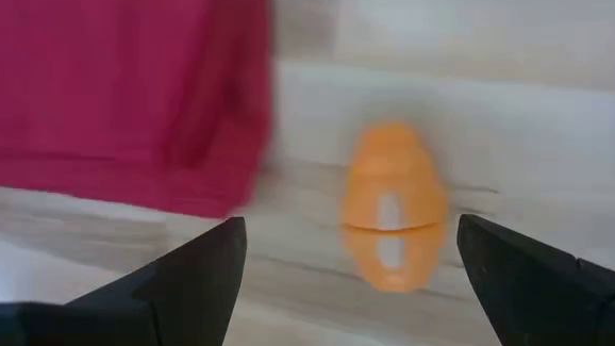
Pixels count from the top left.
Which is nearest the camera out of pixel <167, 34> and pixel <22, 161>?
Answer:
Pixel <167, 34>.
Ranking pixel <586, 243> and pixel <509, 236> by distance from the camera, which comes out farther?
Answer:
Pixel <586, 243>.
Distance of pixel <369, 289> from the lens? Measure in cm. Round it.
Answer:
17 cm.
Compute the depth of pixel <261, 209> in camera coordinates. Measure in cm. Round it.
Answer:
18 cm.
From where this photo was taken, how far away is pixel <210, 151>? Measure in cm. Round it.
Answer:
15 cm.
